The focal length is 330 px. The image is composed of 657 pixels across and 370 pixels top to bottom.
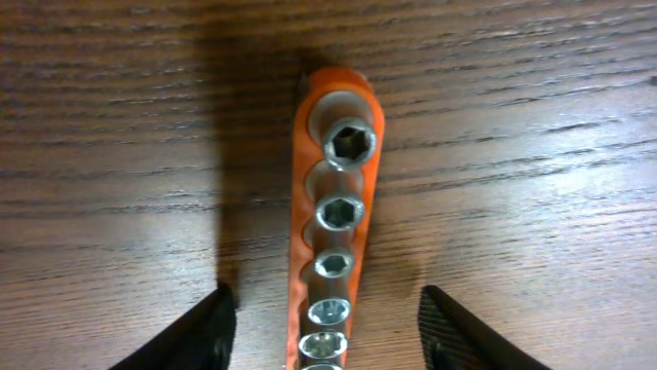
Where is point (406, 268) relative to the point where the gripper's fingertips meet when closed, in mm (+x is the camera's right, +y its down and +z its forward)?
(22, -10, -1)

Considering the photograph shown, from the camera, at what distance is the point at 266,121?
0.07m

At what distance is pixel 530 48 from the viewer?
6.4 centimetres

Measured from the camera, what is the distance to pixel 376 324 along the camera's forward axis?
0.350 ft

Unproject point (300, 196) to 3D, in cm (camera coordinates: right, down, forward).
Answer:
(-0.6, 0.2, 6.8)

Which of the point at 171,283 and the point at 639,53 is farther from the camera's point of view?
the point at 171,283

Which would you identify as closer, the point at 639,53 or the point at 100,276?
the point at 639,53

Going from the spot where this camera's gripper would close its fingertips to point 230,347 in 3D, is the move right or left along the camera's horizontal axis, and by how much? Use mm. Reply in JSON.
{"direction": "left", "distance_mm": 26}

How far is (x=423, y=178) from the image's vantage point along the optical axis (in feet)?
0.26

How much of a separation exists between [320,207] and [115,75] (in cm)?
4.6

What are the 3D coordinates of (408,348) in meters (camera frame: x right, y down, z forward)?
(0.027, 0.057, 0.115)

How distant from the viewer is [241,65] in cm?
6.2

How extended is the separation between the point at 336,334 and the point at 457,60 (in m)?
0.07

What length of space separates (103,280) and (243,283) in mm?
38

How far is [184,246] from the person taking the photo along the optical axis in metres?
0.09

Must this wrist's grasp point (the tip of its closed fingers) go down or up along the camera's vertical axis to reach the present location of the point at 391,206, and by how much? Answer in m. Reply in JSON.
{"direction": "up", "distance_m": 0.029}

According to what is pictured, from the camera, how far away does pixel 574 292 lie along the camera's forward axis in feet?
0.34

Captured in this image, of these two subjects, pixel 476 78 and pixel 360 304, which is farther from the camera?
pixel 360 304

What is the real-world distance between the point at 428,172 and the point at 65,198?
0.275 ft

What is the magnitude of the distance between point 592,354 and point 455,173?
0.11 metres

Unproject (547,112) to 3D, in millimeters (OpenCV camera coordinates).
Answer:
(47, -16, 71)

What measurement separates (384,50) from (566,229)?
0.07 m

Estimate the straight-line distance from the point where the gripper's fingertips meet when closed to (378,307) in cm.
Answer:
1.8

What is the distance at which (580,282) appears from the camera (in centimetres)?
10.2

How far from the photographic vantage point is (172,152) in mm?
71
